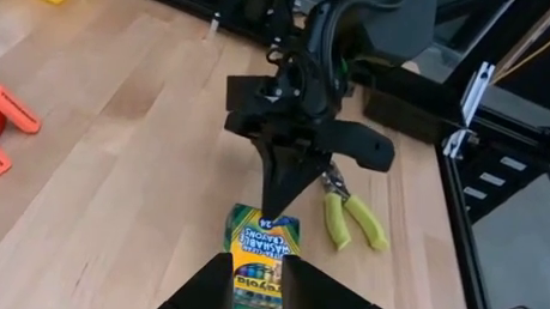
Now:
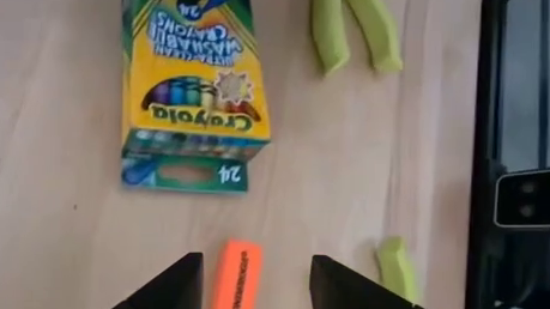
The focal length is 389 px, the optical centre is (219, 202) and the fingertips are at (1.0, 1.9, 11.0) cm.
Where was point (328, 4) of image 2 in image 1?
[334, 210]
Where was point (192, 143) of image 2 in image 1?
[256, 298]
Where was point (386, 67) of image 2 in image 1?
[379, 245]
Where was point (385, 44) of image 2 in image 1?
[375, 232]
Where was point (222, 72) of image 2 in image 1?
[277, 262]
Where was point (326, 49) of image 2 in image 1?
[336, 235]
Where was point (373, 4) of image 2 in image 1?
[362, 210]
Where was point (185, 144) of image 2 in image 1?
[252, 299]
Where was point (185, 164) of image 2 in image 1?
out of view
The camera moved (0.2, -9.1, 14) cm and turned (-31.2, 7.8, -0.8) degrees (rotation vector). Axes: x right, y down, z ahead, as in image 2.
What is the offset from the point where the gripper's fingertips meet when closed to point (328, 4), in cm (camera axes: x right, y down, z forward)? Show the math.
Same point in image 1: (334, 210)
Lens distortion: small
Without the rotation = (334, 210) rotated by (31.2, -7.8, 0.8) degrees = (291, -18)
Disparity in x = 291 - 328 = -37 px
Pixels from centre = 291 - 219 = 72 px
Depth = (focal length * move right - pixels from centre * move ahead) / disparity = (389 * 0.2 - 72 * 14) / (-37) = (77.8 - 1008) / (-37) = -930.2 / (-37) = 25.1 cm
Right of the camera ≈ 7.2 cm
Down from the camera ≈ -12.9 cm
Offset = (right, down, depth) - fingertips = (7.2, -12.9, 25.1) - (1.0, 1.9, 11.0) = (6.2, -14.8, 14.1) cm
Would the fingertips close on that exact spot? no
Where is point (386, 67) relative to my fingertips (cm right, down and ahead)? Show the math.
Same point in image 1: (379, 245)
Lens distortion: small
Without the rotation = (379, 245) rotated by (31.2, -7.8, 0.8) degrees = (331, 27)
Disparity in x = 331 - 386 = -55 px
Pixels from centre = 331 - 219 = 112 px
Depth = (focal length * move right - pixels from centre * move ahead) / disparity = (389 * 0.2 - 112 * 14) / (-55) = (77.8 - 1568) / (-55) = -1490.2 / (-55) = 27.1 cm
Right of the camera = (x - centre x) * depth / focal length = (386 - 219) * 27.1 / 389 = 11.6 cm
Down from the camera = (y - centre y) * depth / focal length = (67 - 202) * 27.1 / 389 = -9.4 cm
Offset = (right, down, depth) - fingertips = (11.6, -9.4, 27.1) - (1.0, 1.9, 11.0) = (10.6, -11.3, 16.1) cm
Would the fingertips close on that exact spot? no
